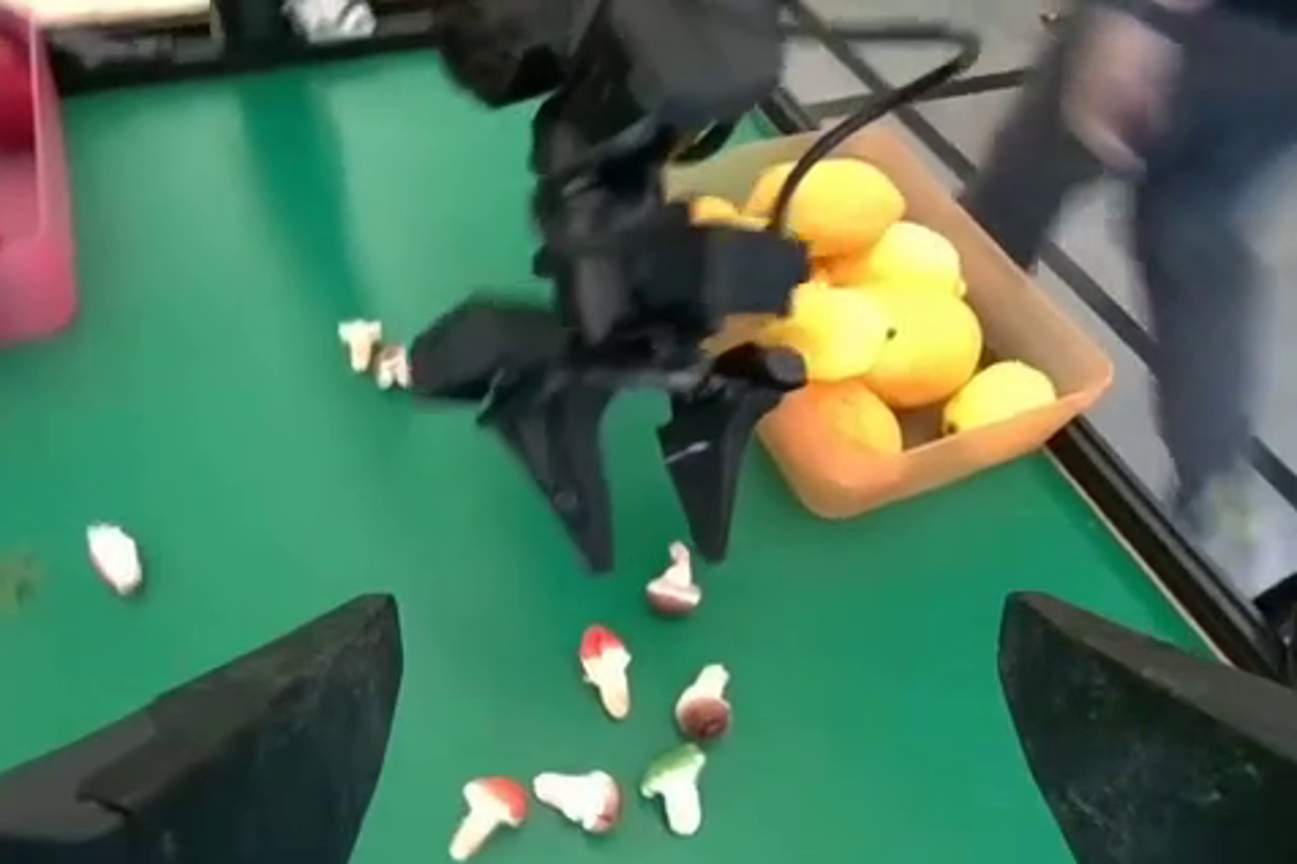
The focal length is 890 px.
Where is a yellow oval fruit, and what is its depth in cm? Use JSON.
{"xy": [930, 355], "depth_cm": 49.3}
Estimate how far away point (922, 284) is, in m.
0.514
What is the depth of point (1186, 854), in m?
0.076
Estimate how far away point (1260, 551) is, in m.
1.628
